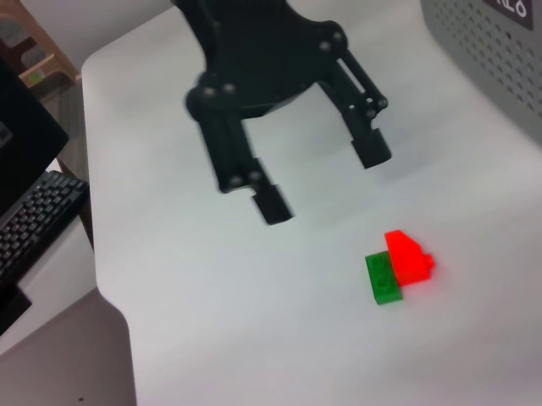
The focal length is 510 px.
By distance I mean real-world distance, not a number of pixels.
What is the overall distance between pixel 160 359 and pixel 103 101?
1.129ft

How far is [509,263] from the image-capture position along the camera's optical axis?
29.5cm

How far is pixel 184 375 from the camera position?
33.5 cm

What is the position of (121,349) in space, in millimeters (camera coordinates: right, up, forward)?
(-187, -174, 625)

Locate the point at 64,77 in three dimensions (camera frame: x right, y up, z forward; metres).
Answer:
(-0.907, 0.554, 2.224)

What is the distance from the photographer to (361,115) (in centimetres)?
29.5

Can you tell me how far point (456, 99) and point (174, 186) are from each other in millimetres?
242

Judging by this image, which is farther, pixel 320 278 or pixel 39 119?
pixel 39 119

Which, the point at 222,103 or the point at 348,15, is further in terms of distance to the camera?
the point at 348,15

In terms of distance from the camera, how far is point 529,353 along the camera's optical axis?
264 millimetres

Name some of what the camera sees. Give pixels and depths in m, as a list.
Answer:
- block [398,265]: 0.306 m

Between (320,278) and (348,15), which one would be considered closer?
(320,278)

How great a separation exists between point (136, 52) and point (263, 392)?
463 millimetres

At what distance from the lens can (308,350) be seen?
311mm

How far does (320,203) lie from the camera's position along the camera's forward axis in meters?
0.376

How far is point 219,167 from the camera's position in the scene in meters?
0.251

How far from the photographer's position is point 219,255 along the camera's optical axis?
385 millimetres

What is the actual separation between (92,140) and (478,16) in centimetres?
39.7
